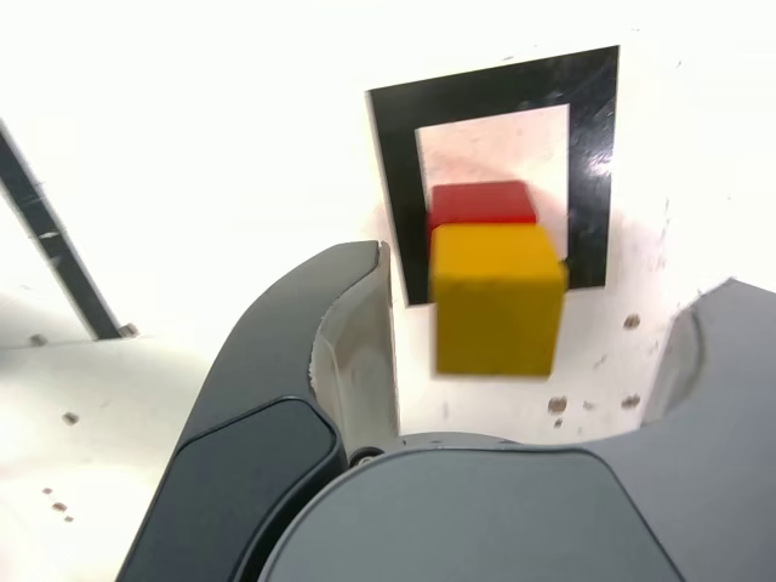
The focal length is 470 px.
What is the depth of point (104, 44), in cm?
19.4
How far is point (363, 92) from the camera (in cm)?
19.4
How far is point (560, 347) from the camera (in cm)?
25.0
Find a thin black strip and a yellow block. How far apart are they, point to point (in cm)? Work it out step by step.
Thin black strip: pixel (26, 197), depth ≈ 23.5 cm
Yellow block: pixel (497, 273), depth ≈ 14.6 cm
Gap across the image ≈ 21.9 cm
Depth gap = 23.5 − 14.6 = 8.9 cm
Distance = √(gap across the image² + depth gap²) = √(21.9² + 8.9²) = 23.6 cm
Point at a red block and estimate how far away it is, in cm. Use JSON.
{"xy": [489, 203], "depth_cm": 18.7}
